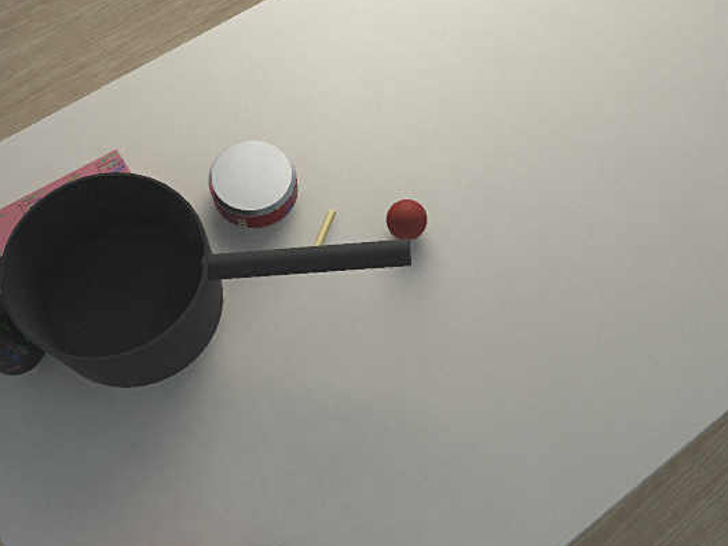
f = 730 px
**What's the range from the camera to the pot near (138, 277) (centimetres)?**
69.8 centimetres.

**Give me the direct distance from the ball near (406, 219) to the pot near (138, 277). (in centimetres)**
26.1 centimetres.

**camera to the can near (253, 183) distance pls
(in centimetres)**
70.5 centimetres.

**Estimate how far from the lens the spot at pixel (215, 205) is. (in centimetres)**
72.6 centimetres.

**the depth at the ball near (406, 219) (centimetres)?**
69.0 centimetres.

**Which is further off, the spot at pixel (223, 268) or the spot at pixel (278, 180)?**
The spot at pixel (278, 180).

